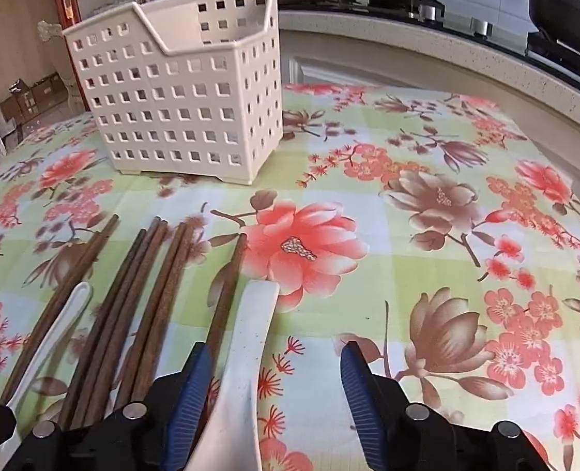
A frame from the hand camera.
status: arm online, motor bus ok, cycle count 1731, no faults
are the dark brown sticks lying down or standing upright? they're lying down on the table.
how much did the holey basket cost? i can't tell what it cost from a photo.
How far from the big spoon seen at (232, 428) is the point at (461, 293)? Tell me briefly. Around 140 millimeters.
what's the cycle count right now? 1731 cycles
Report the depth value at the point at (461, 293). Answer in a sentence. The depth is 162 millimeters.
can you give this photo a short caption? a gripper reaches over dark sticks and white utensils on a flowery tabletop, with a cream basket behind them.
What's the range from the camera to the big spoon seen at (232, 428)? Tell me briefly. Roughly 108 millimeters from the viewpoint.
